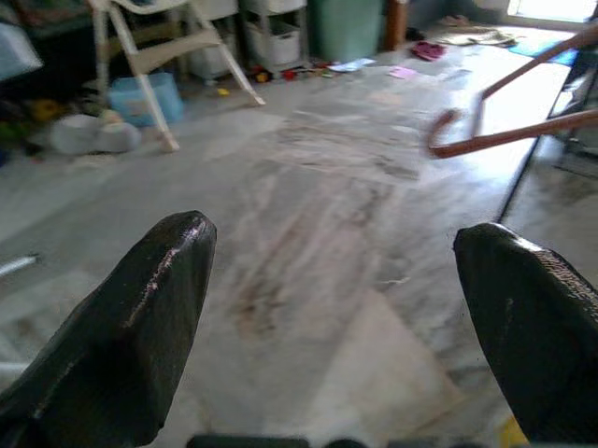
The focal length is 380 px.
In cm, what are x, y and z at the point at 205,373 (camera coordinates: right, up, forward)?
(-21.4, -35.2, 85.0)

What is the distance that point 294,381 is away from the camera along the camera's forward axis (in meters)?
0.828

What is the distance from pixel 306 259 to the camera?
3.537ft

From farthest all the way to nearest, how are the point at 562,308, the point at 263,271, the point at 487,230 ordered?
the point at 263,271 → the point at 487,230 → the point at 562,308

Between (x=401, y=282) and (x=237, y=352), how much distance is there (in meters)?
0.454

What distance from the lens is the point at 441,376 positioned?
82.3cm

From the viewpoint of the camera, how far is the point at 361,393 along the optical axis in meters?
0.806

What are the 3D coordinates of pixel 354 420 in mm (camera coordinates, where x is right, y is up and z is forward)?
(111, -415, 771)

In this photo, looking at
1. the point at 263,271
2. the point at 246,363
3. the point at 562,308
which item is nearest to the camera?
the point at 562,308

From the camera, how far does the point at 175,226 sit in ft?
0.280

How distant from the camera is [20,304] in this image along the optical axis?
1011mm

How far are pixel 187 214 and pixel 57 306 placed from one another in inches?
44.04

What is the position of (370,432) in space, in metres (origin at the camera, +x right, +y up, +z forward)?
(0.141, -0.431, 0.756)

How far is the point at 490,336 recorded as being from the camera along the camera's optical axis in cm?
8.5

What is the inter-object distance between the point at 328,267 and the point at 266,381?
35.0 cm

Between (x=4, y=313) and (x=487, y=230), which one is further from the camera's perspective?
(x=4, y=313)

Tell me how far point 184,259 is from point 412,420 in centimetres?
83.8

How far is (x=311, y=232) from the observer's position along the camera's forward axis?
1.157 m

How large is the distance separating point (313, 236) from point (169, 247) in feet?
3.513

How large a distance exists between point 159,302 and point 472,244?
0.240 feet

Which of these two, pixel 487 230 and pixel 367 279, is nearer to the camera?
pixel 487 230

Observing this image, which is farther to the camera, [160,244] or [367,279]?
[367,279]

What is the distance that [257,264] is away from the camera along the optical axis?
1073 mm
